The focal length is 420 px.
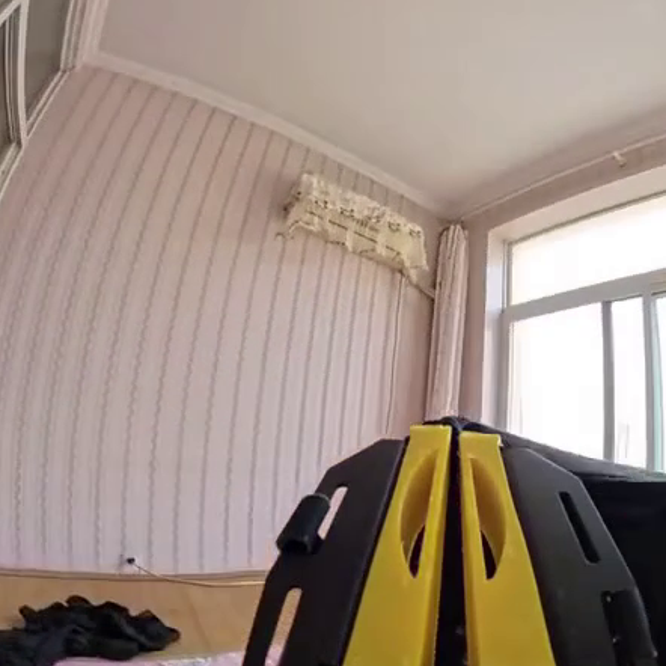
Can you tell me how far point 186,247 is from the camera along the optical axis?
8.842ft

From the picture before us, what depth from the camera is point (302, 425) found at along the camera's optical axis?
2814 mm

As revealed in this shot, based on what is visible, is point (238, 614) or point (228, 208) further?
point (228, 208)

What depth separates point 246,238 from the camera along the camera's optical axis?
2.900 meters

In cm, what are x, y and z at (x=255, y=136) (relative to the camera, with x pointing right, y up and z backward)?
(-61.8, 141.5, -300.9)

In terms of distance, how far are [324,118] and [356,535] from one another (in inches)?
126.91

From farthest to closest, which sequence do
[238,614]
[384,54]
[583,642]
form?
[384,54], [238,614], [583,642]

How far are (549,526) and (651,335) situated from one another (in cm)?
276.4

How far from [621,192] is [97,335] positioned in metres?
3.395

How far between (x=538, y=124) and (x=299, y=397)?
243.2 cm

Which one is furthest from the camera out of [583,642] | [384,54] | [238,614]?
[384,54]

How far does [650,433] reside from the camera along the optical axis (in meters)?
1.896

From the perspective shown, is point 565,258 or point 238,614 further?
point 565,258

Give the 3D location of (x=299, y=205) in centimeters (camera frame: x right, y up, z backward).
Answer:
(-25.4, 85.7, -290.3)

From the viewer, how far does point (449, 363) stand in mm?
3154

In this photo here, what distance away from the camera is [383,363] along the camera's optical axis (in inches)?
127.20

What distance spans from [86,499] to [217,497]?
2.531 feet

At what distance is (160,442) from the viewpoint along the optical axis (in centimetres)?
236.2

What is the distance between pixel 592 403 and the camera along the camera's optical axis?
235.4cm

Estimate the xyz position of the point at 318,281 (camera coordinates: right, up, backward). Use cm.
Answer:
(-11.0, 37.2, -311.2)

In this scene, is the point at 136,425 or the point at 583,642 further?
the point at 136,425

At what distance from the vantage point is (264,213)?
117.50 inches

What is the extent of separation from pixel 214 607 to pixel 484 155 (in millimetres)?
3290
